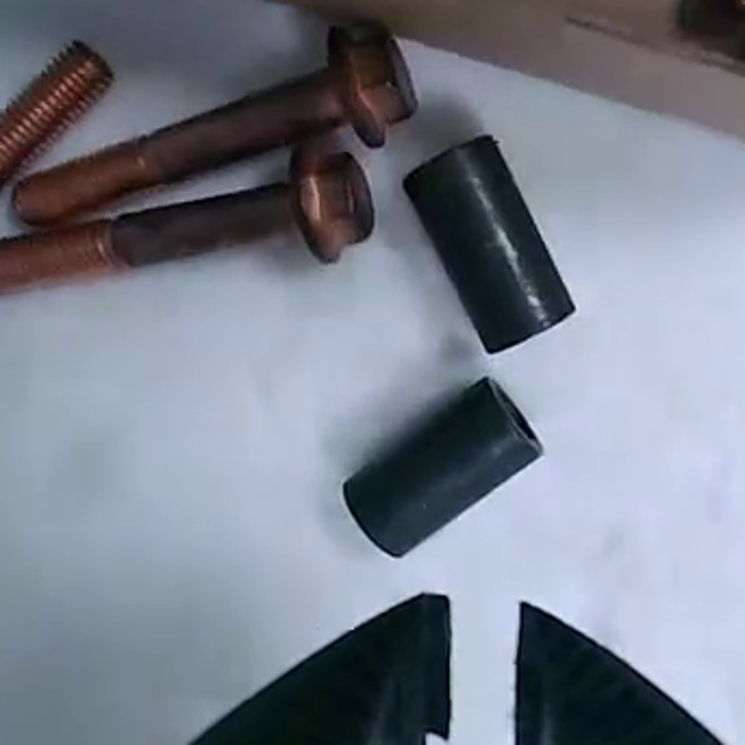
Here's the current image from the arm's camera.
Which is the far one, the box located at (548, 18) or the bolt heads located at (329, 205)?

bolt heads

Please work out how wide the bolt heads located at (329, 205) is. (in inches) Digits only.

0.5

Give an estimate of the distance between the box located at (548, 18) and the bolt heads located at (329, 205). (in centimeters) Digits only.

5.3

